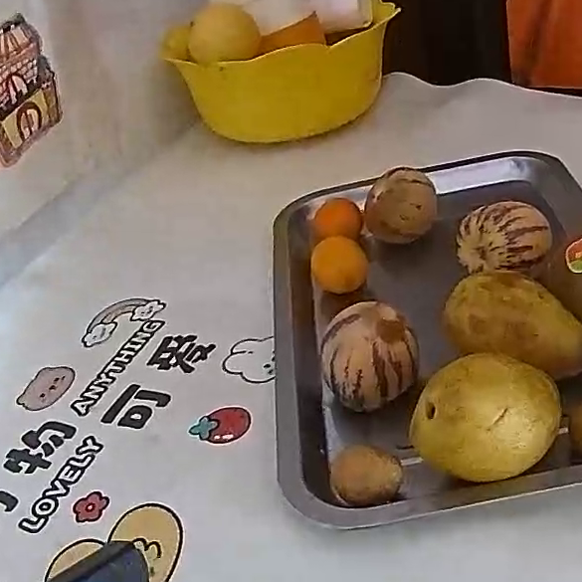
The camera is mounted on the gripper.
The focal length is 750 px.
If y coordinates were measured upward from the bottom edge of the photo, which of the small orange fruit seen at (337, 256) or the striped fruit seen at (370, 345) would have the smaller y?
the striped fruit
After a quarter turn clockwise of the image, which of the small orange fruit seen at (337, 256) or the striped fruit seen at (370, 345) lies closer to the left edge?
the striped fruit
